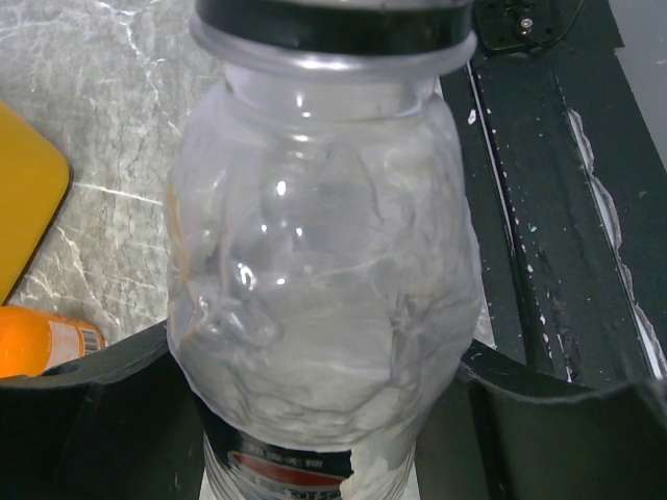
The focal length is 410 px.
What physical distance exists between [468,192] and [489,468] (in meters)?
0.294

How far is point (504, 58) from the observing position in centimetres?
36.2

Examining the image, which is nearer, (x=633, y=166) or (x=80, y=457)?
(x=80, y=457)

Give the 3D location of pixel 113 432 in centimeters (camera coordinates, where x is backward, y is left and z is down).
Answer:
(-6.5, 3.5, 2.9)

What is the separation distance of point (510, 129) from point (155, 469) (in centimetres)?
35.2

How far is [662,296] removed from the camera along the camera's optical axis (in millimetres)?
280

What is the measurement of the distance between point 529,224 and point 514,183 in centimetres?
3.6

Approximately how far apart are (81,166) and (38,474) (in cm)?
43.0

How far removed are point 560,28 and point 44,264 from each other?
1.683 feet

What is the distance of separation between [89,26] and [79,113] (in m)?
0.123

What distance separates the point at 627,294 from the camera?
28.5 centimetres

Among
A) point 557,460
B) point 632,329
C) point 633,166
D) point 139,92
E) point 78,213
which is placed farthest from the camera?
point 139,92

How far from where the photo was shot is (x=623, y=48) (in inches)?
13.58

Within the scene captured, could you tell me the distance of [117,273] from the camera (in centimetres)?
36.1

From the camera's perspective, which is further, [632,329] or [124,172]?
[124,172]

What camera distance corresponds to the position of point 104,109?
16.70 inches

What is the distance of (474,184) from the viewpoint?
336 mm

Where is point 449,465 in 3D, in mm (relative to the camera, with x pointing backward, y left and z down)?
(-84, -24, 44)

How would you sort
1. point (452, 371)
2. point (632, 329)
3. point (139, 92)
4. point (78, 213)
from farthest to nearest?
point (139, 92) → point (78, 213) → point (632, 329) → point (452, 371)

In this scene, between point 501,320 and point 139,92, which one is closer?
point 501,320

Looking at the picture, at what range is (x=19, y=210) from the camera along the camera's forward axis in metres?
0.346

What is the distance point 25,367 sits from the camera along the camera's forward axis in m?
0.268

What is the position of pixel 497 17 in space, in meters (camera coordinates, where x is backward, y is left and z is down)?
(-0.366, -0.150, -0.214)
